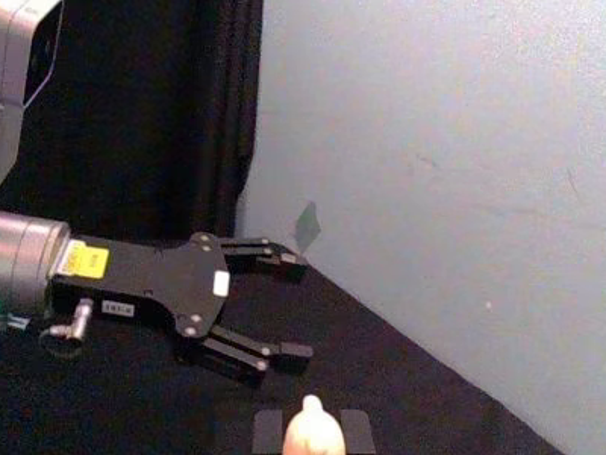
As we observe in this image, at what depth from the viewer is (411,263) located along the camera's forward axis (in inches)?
25.01

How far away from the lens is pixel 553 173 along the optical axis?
48.3cm

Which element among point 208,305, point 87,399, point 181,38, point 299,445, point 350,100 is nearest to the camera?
point 299,445

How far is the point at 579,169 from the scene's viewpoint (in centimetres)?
46.3

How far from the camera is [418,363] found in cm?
57.1

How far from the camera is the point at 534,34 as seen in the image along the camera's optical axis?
497 mm

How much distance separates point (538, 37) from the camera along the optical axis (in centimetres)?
49.3

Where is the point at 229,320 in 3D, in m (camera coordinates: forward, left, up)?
(0.616, 0.076, -0.097)

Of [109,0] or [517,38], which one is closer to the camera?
[517,38]

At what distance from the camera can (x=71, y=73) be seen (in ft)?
2.80

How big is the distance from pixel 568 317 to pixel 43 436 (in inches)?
15.71

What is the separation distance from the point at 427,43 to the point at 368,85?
102 millimetres

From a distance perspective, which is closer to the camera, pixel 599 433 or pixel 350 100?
pixel 599 433

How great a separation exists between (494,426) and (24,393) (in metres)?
0.37

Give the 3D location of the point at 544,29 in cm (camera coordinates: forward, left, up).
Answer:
(48.7, -19.4, 15.9)

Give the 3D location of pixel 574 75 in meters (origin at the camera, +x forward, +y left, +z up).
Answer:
(0.465, -0.208, 0.117)

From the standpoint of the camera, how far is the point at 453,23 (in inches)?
22.67

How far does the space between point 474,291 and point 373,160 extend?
20.6 cm

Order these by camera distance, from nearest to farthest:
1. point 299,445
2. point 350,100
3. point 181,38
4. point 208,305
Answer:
point 299,445
point 208,305
point 350,100
point 181,38

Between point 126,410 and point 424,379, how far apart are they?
0.27m

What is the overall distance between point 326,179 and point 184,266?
17.67 inches

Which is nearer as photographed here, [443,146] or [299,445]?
[299,445]

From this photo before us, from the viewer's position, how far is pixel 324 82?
0.78 meters
